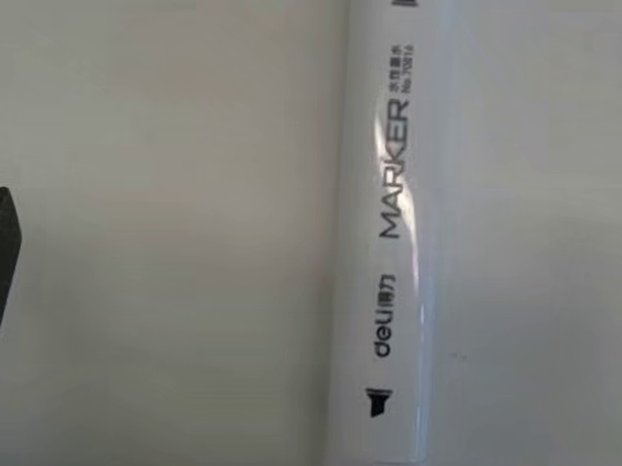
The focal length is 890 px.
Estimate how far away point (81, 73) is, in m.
0.153
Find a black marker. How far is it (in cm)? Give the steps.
Position in the image: (402, 24)
Endpoints: (336, 219), (432, 225)
Span in the image = √((432 - 336)² + (225 - 219)²) = 96 px
Actual span ≈ 1.5 cm
Depth = focal length × actual span / span in the image = 890 × 1.5 / 96 = 13.9 cm
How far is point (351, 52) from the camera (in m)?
0.146
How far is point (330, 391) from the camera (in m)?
0.139
